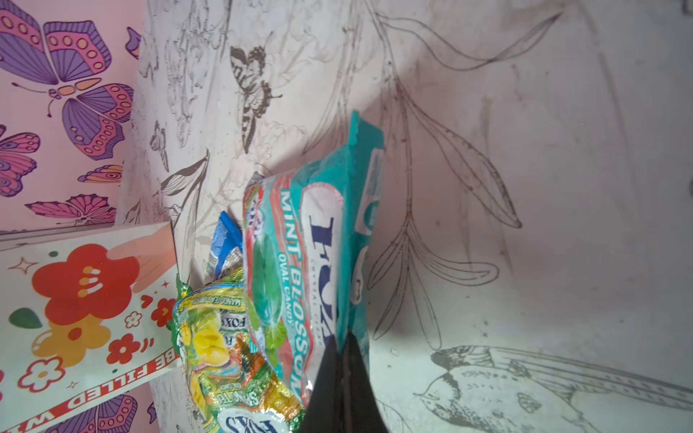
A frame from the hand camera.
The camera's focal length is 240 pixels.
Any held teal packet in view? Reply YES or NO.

YES

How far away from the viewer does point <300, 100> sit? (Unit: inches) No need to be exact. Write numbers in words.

seven inches

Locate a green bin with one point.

not in view

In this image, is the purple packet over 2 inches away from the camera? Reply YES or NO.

not visible

